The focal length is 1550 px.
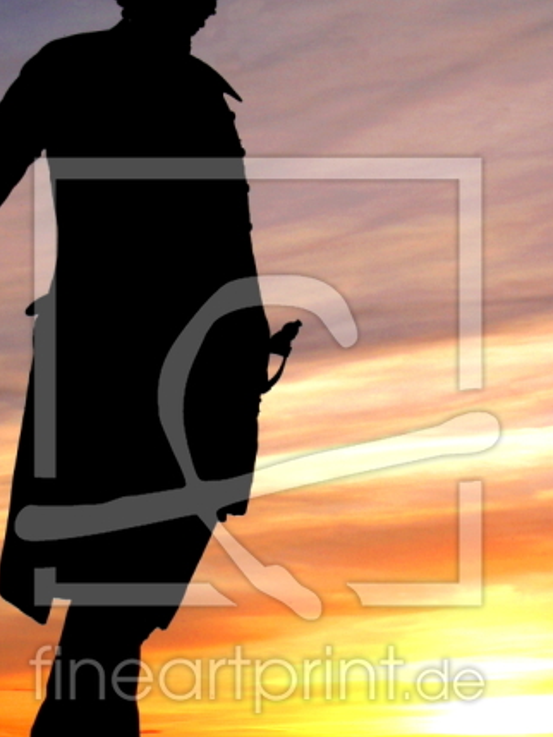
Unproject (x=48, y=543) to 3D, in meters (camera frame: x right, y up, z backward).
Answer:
(-0.68, -0.52, -4.57)

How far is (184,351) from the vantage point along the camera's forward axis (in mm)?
4679

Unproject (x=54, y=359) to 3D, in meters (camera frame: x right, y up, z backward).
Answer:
(-0.68, 0.03, -4.70)

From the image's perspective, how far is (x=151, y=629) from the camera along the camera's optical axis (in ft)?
15.0

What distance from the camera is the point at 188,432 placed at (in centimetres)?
469

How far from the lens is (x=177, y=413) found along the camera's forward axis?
466 centimetres

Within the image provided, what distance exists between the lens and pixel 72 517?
15.0 feet

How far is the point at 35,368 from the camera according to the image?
4734 millimetres

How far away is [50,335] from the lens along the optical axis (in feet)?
15.5

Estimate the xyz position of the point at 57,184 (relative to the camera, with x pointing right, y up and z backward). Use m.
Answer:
(-0.68, 0.57, -4.80)

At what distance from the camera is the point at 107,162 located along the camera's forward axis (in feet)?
15.6

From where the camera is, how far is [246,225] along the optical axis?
16.1 ft
